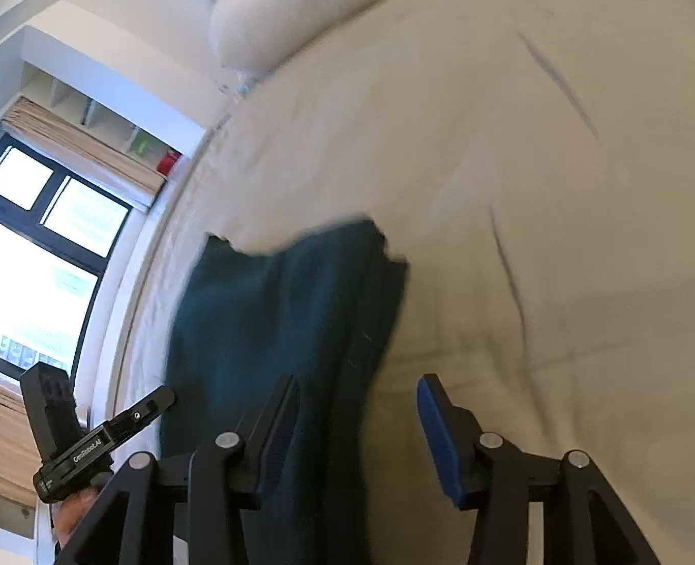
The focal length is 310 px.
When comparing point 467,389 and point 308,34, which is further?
point 308,34

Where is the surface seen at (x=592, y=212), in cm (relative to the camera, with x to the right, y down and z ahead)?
(16.1, -4.9, 15.8)

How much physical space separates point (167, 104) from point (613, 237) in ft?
7.293

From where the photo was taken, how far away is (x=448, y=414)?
3.55 inches

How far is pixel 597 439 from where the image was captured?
10.8 centimetres

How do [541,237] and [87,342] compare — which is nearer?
[541,237]

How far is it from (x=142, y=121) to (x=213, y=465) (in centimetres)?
237.0

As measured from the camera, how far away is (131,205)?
2.101m

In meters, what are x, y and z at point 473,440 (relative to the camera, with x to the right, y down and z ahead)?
(0.036, 0.045, 0.077)

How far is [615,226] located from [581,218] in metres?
0.026

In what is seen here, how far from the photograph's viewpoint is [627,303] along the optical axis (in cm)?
12.4

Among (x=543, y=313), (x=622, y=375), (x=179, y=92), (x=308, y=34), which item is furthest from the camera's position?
(x=179, y=92)

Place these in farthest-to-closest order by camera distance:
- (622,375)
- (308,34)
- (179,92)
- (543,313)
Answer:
(179,92), (308,34), (543,313), (622,375)

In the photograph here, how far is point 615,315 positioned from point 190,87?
236.1 cm

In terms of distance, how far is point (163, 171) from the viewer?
204.5 centimetres

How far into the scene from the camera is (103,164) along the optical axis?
5.585 ft

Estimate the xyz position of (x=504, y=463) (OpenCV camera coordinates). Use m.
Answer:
(0.041, 0.046, 0.064)

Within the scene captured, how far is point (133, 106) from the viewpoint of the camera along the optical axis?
1486 mm

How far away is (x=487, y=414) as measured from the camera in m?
0.155

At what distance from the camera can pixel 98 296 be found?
5.919 feet

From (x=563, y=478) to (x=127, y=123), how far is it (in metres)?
2.741

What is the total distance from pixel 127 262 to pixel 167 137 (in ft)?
3.229

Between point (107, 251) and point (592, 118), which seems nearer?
point (592, 118)
